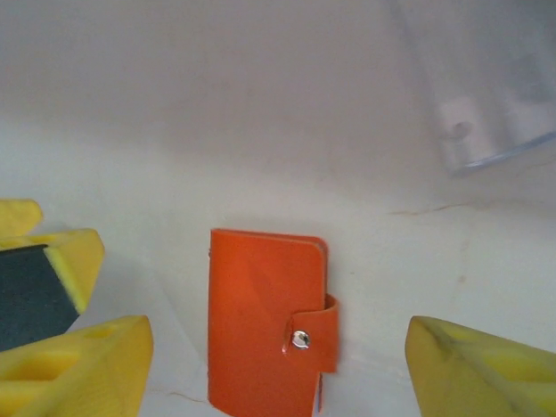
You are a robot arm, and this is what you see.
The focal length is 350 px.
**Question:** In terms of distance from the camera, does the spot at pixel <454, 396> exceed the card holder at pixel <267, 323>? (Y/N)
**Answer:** N

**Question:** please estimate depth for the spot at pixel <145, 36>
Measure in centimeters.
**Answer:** about 23.9 centimeters

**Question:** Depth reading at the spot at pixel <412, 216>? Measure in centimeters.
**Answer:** about 17.3 centimeters

